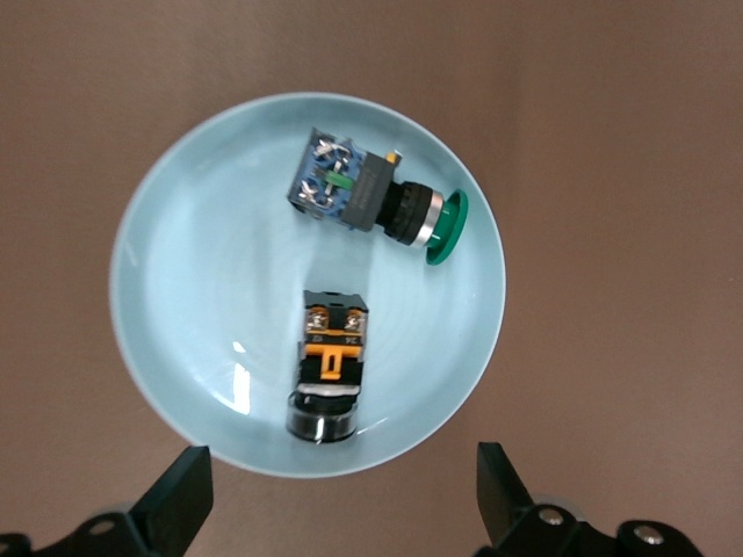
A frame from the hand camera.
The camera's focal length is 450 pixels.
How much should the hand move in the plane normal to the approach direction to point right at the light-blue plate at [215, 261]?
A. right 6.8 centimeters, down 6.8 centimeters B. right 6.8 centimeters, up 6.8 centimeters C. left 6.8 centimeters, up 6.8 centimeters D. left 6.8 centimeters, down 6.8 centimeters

C.

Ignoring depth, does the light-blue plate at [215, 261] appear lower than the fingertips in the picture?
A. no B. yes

A.

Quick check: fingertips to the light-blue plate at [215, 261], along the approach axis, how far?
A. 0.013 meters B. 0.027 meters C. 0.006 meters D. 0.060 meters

D.

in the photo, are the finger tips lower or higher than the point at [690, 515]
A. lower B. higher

B.

